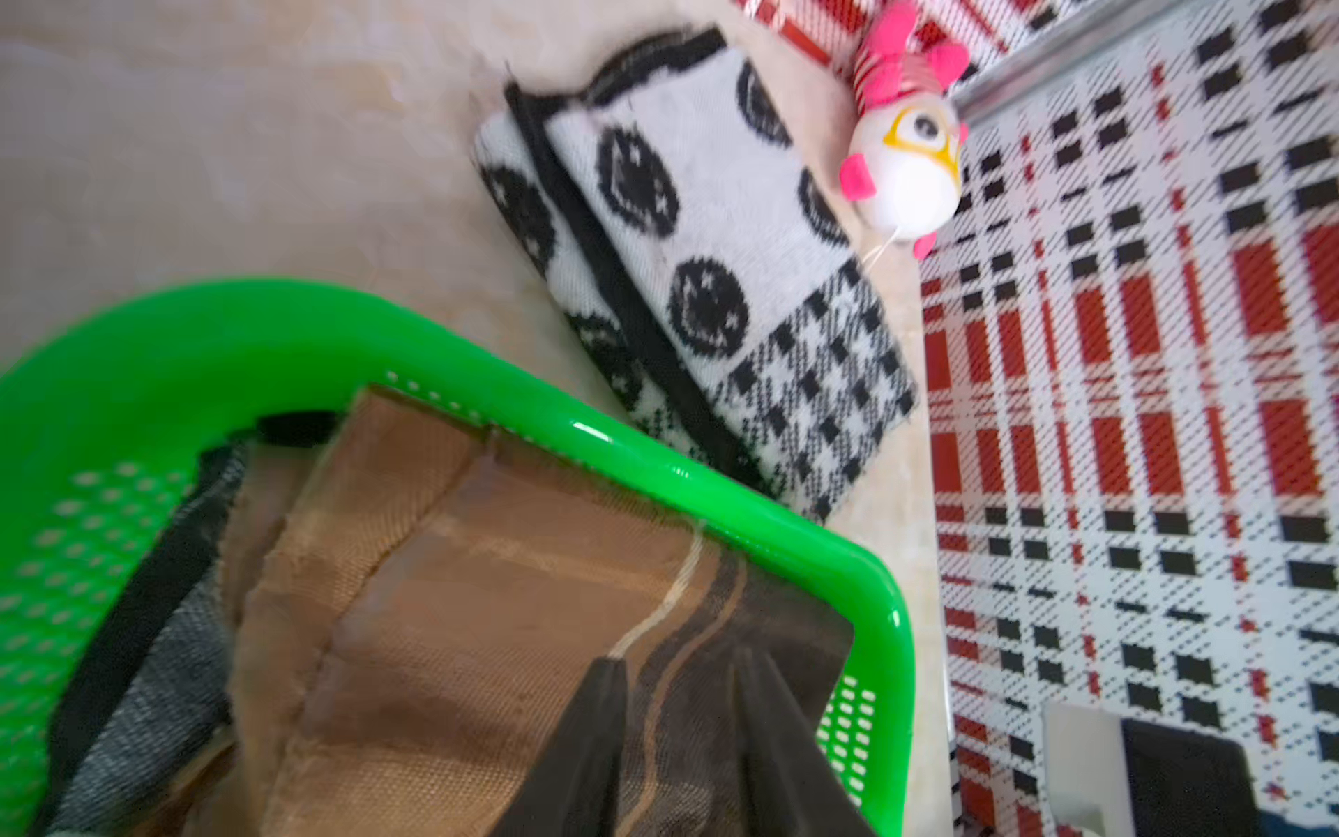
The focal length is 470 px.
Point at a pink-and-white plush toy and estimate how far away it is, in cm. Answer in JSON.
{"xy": [899, 169], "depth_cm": 40.6}
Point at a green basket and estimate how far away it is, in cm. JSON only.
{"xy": [197, 358], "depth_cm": 13.2}
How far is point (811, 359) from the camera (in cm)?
33.8
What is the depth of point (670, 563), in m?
0.212
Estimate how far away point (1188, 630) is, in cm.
38.8
